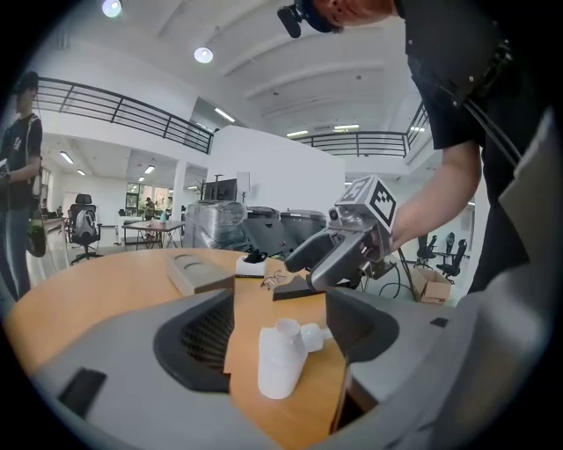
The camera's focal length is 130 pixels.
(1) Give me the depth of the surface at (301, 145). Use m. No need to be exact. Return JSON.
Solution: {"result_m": 3.19}
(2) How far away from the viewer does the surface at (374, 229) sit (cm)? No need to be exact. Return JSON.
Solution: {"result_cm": 19}
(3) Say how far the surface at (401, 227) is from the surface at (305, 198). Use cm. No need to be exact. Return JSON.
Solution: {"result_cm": 299}
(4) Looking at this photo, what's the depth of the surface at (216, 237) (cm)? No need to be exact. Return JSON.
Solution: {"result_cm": 154}
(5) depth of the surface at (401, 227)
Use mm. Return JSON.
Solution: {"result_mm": 212}
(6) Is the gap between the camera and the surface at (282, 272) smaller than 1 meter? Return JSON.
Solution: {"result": true}
